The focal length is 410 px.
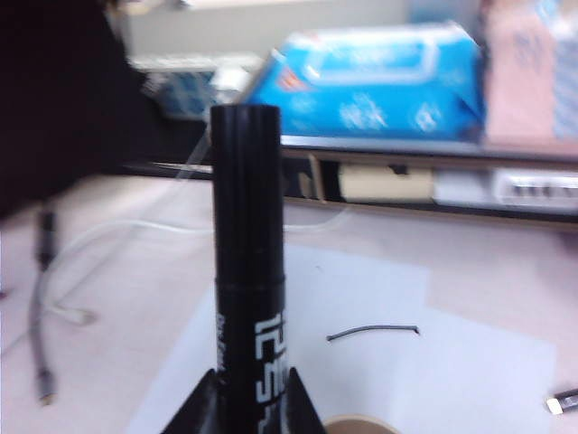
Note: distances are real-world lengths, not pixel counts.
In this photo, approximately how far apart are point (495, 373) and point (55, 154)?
0.51m

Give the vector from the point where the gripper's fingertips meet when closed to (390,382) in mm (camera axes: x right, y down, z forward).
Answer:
(86, 97, 236)

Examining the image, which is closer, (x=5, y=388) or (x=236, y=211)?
(x=236, y=211)

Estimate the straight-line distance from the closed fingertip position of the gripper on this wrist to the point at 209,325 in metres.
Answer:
0.32

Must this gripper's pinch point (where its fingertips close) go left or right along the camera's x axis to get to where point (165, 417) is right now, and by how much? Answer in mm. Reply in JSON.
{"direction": "left", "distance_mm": 97}

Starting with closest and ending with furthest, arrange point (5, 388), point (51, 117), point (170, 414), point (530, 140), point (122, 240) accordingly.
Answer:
1. point (530, 140)
2. point (170, 414)
3. point (5, 388)
4. point (51, 117)
5. point (122, 240)

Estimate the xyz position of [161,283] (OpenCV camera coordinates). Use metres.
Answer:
(-0.144, 0.073, 0.445)

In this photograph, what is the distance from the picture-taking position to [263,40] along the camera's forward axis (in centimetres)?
57.5

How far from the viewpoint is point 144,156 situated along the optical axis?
53.5cm

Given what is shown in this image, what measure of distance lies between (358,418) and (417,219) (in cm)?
26.7

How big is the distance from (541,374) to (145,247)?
1.356 ft

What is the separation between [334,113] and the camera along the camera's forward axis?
361 millimetres

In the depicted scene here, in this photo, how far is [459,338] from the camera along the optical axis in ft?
1.15

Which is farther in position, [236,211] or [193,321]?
[193,321]

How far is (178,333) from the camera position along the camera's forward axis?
397 mm

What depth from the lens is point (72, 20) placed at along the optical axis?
1.334ft

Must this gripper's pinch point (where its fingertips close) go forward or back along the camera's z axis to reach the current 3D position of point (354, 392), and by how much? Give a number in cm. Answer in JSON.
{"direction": "forward", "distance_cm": 23.5}

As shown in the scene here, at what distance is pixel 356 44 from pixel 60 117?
1.097 ft

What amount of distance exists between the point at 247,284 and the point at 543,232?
41.6 cm

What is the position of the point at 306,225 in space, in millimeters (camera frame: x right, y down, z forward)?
(14, 11, 471)

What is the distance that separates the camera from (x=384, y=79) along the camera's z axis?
353mm

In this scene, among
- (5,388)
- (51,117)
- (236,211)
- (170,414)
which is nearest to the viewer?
(236,211)

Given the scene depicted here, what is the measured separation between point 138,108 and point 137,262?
0.18 m

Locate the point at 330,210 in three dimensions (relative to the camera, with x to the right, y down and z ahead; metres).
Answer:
(0.043, -0.006, 0.483)

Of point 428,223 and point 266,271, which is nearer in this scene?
point 266,271

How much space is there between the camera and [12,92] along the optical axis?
1.411 ft

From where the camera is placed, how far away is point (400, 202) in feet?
1.36
